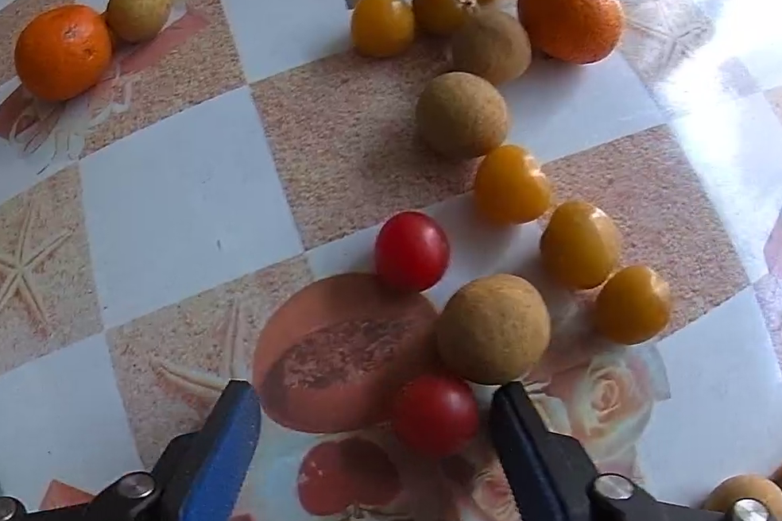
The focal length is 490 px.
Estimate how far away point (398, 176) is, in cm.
14.3
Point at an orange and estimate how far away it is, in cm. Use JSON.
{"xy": [570, 13], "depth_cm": 12.9}
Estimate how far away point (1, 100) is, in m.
0.160
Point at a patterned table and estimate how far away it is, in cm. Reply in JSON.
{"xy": [179, 197], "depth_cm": 14.4}
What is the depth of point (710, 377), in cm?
12.3
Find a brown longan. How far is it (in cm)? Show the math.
Pixel: (493, 328)
Opposite edges: (433, 341), (550, 320)
Apparent span = √((550 - 433)² + (341 - 320)²) = 119 px
True span ≈ 2.9 cm
Distance = focal length × true span / apparent span = 490 × 2.9 / 119 = 11.9 cm
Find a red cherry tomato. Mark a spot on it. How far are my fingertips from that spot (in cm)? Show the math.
Where the fingertips would meet: at (372, 390), depth ≈ 13.1 cm
Red cherry tomato: at (436, 414), depth ≈ 10.9 cm
Forward = object depth - fingertip depth = 10.9 - 13.1 = -2.2 cm
Right of the fingertips ≈ 1.5 cm
Down from the fingertips ≈ 0.0 cm
Straight-line distance = √(forward² + right² + down²) = √((-2.2)² + 1.5² + 0.0²) = 2.7 cm
